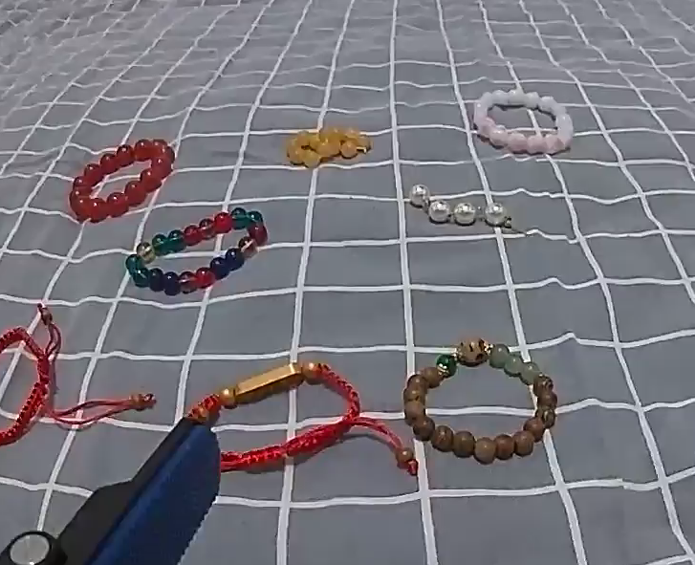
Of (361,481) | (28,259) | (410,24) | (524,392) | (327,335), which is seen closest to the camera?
(361,481)

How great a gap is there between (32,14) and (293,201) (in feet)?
2.289

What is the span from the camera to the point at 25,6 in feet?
2.516

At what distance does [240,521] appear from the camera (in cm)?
19.3

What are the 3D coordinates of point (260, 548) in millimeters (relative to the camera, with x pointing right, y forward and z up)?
(-33, 184, -89)

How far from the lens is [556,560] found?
170mm

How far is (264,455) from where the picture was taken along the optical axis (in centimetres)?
20.9

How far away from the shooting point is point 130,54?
52.9 cm

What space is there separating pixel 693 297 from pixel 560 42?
1.153 feet

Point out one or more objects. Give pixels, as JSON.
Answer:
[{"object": "pink bracelet", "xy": [525, 124]}]

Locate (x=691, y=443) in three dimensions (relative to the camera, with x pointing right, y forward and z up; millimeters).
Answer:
(136, 202, -67)

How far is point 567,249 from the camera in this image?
0.287 m

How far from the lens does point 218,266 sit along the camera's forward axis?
0.971 feet

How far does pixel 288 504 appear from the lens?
0.196 meters

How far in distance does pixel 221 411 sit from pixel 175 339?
5.0 cm

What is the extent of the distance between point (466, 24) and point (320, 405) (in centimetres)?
46.5

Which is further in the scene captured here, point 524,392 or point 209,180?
point 209,180

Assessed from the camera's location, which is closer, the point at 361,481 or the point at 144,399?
the point at 361,481
